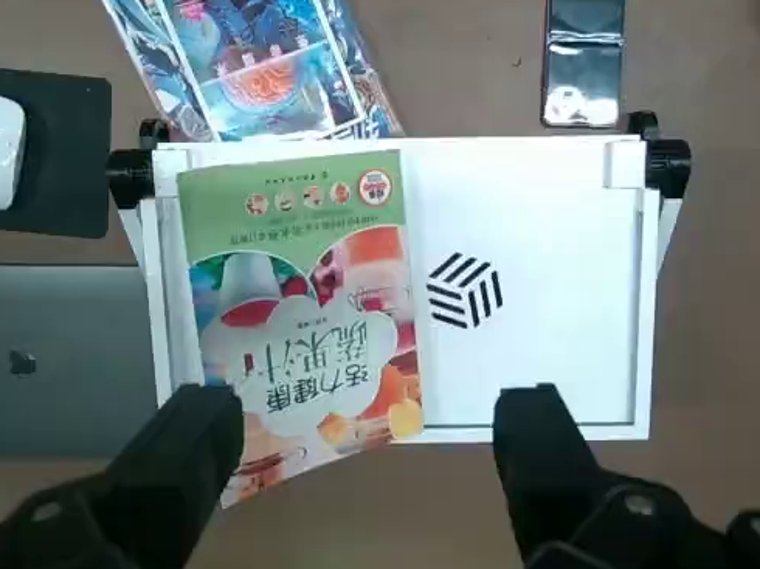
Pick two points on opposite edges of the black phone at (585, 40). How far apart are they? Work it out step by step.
True span ≈ 7.7 cm
Edges: (545, 38), (624, 42)
Span in pixels = sqrt((624 - 545)^2 + (42 - 38)^2) = 79 px
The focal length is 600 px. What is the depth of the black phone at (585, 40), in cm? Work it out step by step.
Distance = focal length * true span / span in pixels = 600 * 7.7 / 79 = 58.5 cm
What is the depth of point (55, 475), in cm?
65.3
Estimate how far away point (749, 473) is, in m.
0.65
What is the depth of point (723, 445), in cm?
64.7
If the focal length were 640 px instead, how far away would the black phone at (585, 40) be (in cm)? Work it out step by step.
Distance = focal length * true span / span in pixels = 640 * 7.7 / 79 = 62.4 cm
